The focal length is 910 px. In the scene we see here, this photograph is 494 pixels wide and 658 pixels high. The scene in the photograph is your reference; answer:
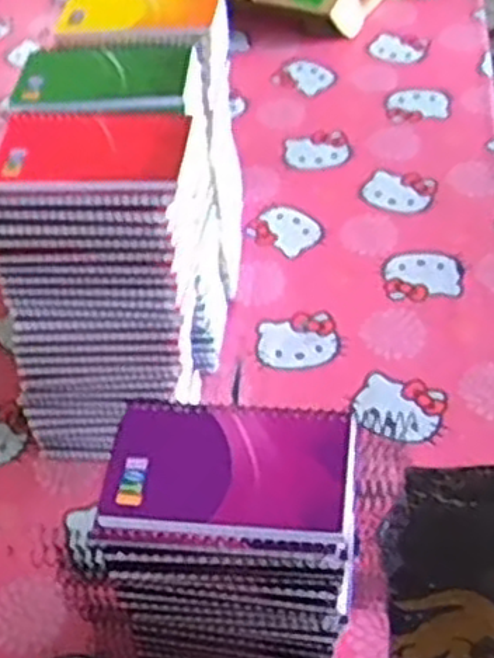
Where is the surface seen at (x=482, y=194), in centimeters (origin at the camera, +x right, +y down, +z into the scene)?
(27.1, -15.5, 106.1)

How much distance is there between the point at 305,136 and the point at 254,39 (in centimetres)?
26.2

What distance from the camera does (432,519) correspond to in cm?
73.6

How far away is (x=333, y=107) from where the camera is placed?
1.199 meters

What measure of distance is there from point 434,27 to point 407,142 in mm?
316

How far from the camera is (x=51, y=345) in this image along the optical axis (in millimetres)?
699

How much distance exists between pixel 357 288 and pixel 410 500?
0.897 feet

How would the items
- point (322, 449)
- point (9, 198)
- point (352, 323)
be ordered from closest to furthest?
1. point (322, 449)
2. point (9, 198)
3. point (352, 323)

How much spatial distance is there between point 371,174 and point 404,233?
0.377 ft

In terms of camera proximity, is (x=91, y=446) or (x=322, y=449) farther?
(x=91, y=446)

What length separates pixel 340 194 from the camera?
107.8 centimetres

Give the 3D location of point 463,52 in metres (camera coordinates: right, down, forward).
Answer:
(0.310, -0.393, 1.329)

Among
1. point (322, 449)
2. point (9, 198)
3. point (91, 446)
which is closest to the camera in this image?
point (322, 449)

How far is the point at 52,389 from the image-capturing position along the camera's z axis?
0.738 meters

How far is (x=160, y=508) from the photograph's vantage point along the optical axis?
474 mm

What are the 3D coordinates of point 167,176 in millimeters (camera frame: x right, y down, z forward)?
(-52, -100, 603)

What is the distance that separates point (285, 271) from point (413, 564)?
1.230ft

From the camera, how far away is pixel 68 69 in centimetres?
71.4

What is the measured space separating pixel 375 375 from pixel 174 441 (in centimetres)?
39.4

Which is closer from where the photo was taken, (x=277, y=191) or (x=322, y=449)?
(x=322, y=449)

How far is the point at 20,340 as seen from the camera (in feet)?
2.291

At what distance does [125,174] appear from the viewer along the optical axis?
612 mm

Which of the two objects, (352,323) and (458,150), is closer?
(352,323)
